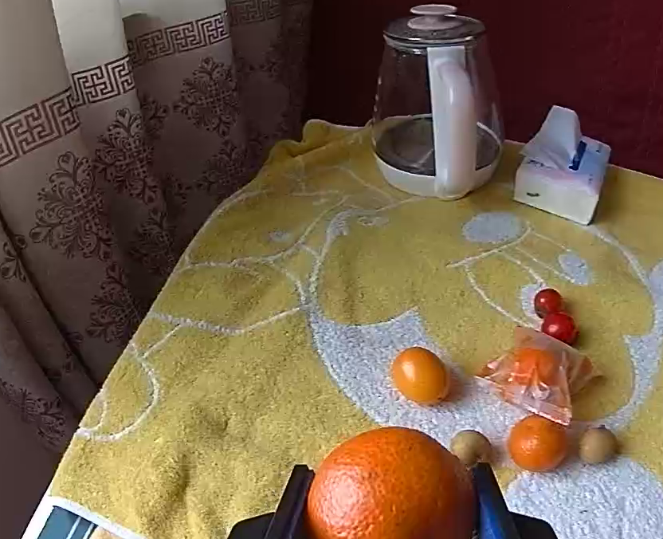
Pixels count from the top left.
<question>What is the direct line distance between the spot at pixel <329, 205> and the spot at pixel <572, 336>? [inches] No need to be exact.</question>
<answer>11</answer>
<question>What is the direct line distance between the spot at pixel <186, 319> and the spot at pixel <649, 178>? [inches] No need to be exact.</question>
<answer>23</answer>
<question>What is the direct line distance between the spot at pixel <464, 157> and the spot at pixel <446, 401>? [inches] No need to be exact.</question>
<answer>9</answer>
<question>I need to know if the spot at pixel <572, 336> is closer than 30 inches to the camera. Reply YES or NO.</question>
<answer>YES</answer>
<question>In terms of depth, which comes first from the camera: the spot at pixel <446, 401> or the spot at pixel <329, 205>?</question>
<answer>spot at pixel <446, 401></answer>
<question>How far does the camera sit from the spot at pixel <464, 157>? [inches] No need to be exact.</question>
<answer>18</answer>
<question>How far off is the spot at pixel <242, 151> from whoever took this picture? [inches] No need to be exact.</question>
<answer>35</answer>
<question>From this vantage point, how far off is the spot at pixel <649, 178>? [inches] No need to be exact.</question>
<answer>21</answer>
